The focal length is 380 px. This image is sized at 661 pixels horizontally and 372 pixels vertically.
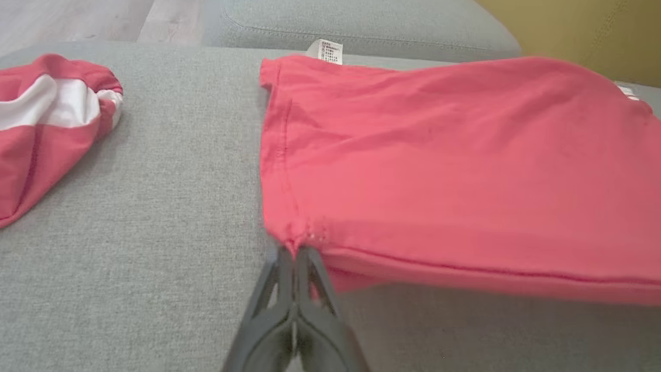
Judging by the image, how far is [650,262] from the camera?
207 mm

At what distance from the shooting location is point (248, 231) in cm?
21.5

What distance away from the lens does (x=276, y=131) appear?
26.3 cm

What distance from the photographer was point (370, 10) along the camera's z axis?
0.661 meters

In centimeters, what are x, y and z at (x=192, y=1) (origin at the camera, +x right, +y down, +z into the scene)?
(-58.9, -78.9, 163.5)

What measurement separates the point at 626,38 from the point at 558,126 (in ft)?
1.528

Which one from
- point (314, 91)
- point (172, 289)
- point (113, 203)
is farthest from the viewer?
point (314, 91)

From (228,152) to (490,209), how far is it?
173 mm

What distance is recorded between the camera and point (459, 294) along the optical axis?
0.214 m

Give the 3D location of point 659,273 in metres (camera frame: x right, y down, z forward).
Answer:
(0.164, 0.044, 0.196)

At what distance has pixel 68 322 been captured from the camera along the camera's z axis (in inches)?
6.28

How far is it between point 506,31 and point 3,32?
4.769 ft

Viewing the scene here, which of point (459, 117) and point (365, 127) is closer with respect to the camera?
point (365, 127)

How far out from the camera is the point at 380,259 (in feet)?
0.467

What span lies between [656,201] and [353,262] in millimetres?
256

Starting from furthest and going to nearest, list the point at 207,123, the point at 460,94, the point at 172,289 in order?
the point at 460,94 > the point at 207,123 > the point at 172,289

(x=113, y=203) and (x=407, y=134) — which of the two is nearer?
(x=113, y=203)

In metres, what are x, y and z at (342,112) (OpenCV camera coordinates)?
(0.008, -0.056, 0.302)

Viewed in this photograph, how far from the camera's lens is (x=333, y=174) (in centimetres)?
23.7

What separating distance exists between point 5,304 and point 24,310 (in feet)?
0.036

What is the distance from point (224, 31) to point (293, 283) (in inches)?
23.74

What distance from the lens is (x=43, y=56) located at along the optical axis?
0.221 m

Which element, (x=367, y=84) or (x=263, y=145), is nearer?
(x=263, y=145)
